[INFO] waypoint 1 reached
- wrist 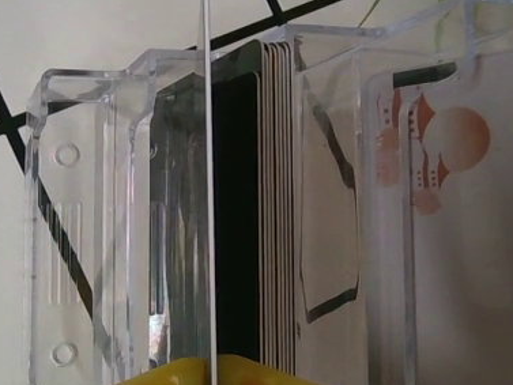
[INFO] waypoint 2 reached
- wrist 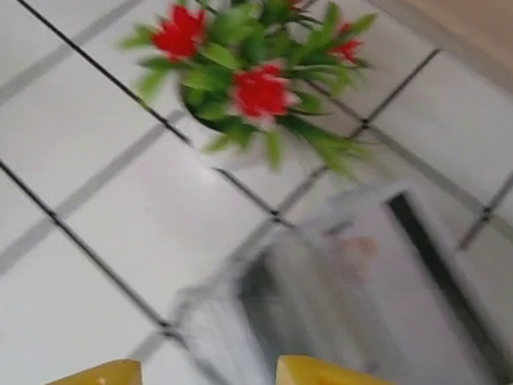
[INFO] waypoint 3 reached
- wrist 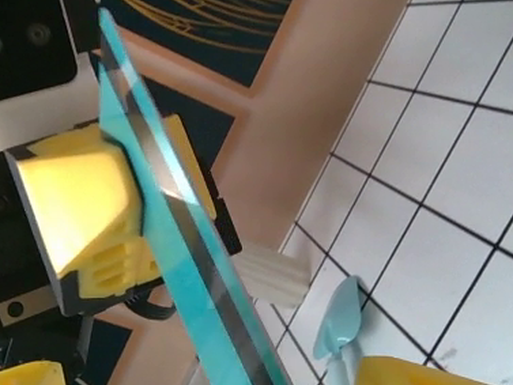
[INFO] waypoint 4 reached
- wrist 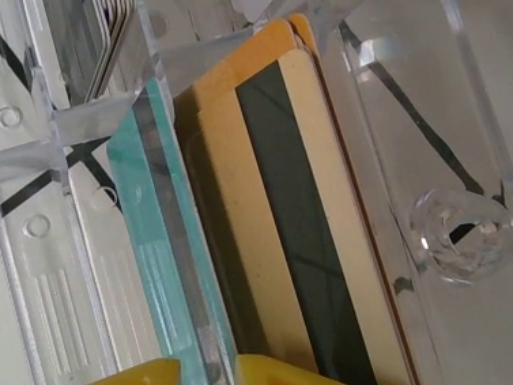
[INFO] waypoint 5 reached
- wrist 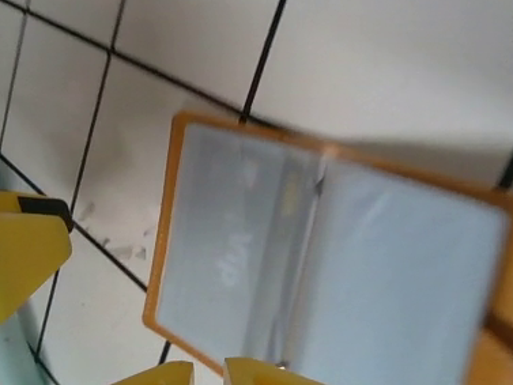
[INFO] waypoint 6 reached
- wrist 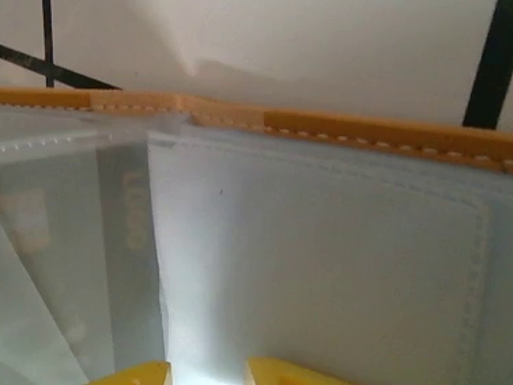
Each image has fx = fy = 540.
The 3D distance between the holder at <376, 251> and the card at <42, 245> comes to 5.4 centimetres.
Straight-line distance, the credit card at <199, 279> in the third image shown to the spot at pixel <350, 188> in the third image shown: 54.2 centimetres.
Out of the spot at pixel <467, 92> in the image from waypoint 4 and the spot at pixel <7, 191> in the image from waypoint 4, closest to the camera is the spot at pixel <7, 191> in the image from waypoint 4.
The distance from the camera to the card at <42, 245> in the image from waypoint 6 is 8.8 centimetres.
